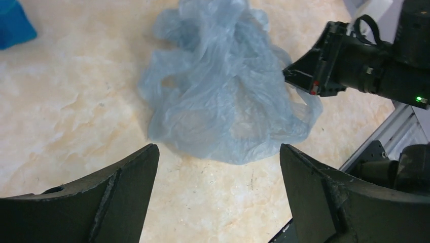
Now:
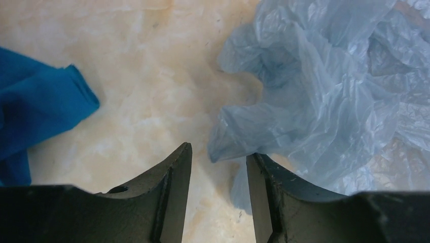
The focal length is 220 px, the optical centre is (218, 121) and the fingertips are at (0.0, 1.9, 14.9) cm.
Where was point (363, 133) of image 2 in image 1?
[224, 63]
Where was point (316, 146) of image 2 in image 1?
[202, 69]
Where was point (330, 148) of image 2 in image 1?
[209, 71]
